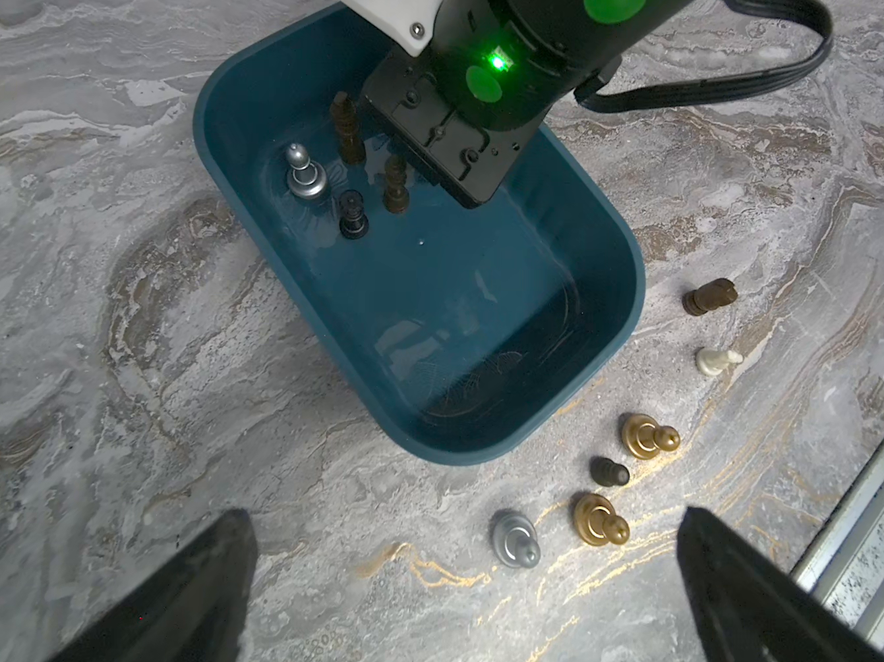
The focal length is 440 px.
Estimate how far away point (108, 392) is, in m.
0.244
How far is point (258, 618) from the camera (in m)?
0.225
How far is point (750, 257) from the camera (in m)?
0.323
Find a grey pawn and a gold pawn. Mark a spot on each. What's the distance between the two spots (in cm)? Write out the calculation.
Grey pawn: at (515, 538), depth ≈ 23.5 cm
Gold pawn: at (599, 520), depth ≈ 24.7 cm
Offset in the image plane ≈ 4.9 cm
Depth offset = 24.7 - 23.5 = 1.2 cm
Distance = sqrt(offset in the image plane^2 + depth offset^2) = sqrt(4.9^2 + 1.2^2) = 5.0 cm
